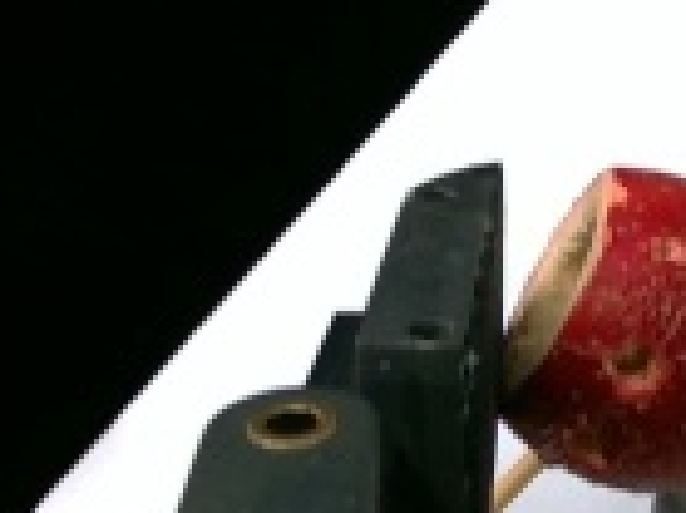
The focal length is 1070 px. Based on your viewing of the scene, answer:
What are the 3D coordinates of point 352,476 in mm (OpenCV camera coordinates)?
(1, 13, 65)

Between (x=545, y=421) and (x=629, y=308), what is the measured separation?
1.4 cm

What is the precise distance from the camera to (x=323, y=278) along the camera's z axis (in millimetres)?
492

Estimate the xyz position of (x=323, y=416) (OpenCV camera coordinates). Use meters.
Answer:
(-0.001, 0.010, 0.071)

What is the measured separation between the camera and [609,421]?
0.090 metres

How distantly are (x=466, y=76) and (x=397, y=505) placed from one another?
1.495ft

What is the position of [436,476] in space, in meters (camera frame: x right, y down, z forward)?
(0.007, 0.015, 0.074)

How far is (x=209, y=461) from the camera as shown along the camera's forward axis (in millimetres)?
67

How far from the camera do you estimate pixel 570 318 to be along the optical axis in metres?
0.088

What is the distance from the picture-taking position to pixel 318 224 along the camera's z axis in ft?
1.742

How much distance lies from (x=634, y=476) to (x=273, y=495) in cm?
4.2

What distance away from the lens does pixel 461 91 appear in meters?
0.507

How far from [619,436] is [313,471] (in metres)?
0.035

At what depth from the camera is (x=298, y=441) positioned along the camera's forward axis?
69 millimetres

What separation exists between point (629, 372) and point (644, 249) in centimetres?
1.0

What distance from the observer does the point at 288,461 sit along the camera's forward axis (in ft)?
0.218

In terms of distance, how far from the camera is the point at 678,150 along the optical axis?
0.349 meters
